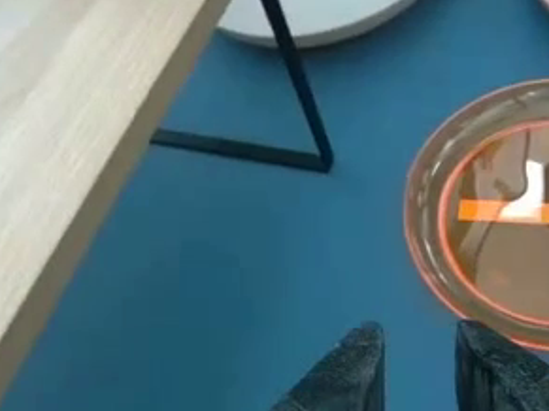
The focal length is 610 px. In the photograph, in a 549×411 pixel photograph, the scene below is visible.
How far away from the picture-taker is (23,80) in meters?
0.244

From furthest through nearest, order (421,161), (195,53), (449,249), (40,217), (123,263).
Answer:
(123,263)
(421,161)
(449,249)
(195,53)
(40,217)

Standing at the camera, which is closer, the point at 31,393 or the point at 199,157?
the point at 31,393

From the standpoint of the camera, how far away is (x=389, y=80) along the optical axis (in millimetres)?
380

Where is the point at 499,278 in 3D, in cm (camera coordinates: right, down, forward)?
(11.1, 3.5, 28.8)

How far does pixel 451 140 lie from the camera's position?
0.336 meters

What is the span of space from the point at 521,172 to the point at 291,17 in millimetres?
197

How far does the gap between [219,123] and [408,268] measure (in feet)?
0.541

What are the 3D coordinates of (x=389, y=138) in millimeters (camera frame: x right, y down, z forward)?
(68, -39, 356)

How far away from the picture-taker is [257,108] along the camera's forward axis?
403 millimetres

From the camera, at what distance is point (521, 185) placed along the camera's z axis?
0.310 metres

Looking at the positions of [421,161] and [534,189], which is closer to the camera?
[534,189]

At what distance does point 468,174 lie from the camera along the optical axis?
32.3cm

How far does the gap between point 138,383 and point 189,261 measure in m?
0.072

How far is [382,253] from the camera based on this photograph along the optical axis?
318mm

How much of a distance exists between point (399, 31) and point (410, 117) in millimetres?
73

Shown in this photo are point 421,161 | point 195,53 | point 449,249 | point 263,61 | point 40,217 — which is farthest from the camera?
point 263,61

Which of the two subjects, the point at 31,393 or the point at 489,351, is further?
the point at 31,393

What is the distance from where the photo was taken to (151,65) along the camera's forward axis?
225mm

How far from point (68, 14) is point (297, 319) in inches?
6.70

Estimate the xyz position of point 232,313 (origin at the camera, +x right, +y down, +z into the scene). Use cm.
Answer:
(-2.1, 5.8, 32.8)

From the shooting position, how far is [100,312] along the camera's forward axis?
0.356 metres

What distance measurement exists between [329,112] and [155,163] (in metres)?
0.115
